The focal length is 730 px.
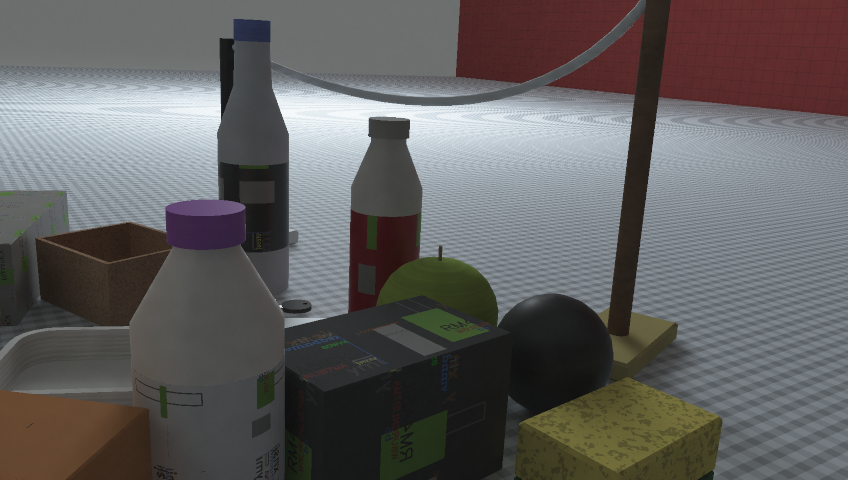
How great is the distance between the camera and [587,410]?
381mm

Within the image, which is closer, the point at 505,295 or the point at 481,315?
the point at 481,315

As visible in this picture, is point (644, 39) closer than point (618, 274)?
Yes

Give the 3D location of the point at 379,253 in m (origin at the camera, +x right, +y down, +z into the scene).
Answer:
(-0.032, 0.010, 0.529)

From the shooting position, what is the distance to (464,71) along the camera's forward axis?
5.845 m

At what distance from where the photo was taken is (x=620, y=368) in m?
0.499

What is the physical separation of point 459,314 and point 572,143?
1527mm

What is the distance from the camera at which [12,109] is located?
199.3cm

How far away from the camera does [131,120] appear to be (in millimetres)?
1876

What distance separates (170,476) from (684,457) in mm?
240

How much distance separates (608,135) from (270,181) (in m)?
1.622

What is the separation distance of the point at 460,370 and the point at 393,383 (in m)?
0.042

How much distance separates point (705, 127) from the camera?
97.76 inches

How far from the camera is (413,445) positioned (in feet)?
1.117

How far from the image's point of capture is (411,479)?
345mm

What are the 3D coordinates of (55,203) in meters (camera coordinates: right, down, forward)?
(-0.339, -0.034, 0.674)

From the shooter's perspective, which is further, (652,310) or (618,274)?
(652,310)
